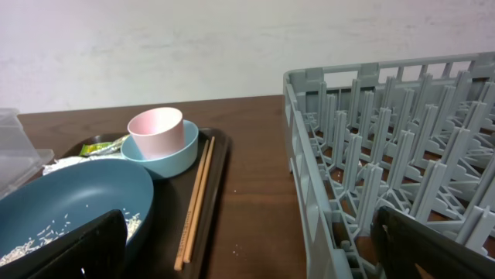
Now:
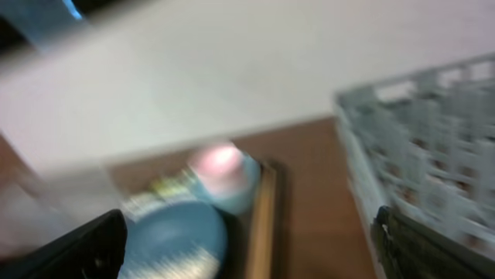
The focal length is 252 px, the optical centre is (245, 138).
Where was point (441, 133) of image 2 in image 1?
[370, 123]
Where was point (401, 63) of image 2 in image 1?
[349, 53]
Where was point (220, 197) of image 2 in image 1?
[152, 158]
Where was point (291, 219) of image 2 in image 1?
[224, 187]
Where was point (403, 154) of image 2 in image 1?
[337, 136]
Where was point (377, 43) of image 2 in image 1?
[332, 29]
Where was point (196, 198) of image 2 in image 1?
[125, 156]
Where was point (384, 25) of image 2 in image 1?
[342, 12]
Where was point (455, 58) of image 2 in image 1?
[393, 58]
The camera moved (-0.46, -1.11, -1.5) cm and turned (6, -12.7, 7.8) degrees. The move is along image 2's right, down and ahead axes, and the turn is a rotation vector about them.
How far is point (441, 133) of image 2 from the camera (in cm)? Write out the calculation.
Same point in image 1: (370, 123)
Lens distortion: small
Without the rotation = (370, 123) rotated by (-6, 12.7, -7.8) degrees = (447, 126)
Shift in y = 126 − 133 = -7 px, too small to triangulate
Depth ≈ 38.2 cm
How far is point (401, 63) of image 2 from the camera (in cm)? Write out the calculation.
Same point in image 1: (349, 53)
Lens distortion: small
Without the rotation = (349, 53) rotated by (-6, 12.7, -7.8) degrees = (404, 55)
Shift in y = 55 − 63 = -8 px, too small to triangulate
Depth ≈ 52.0 cm
